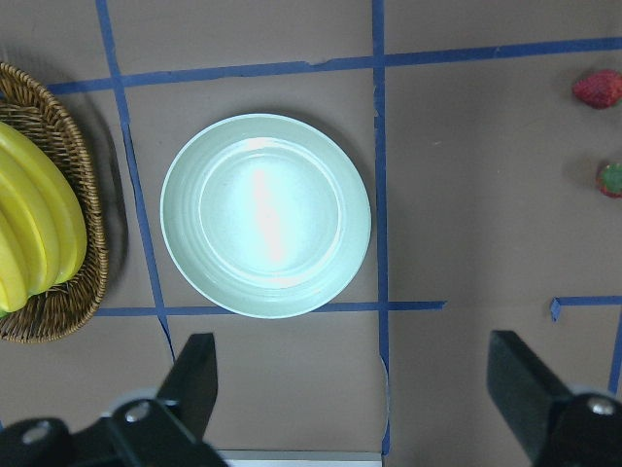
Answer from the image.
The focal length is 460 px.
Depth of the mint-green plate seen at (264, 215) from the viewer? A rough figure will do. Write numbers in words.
Forty-four centimetres
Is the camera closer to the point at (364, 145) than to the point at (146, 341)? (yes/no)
Yes
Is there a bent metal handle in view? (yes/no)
No
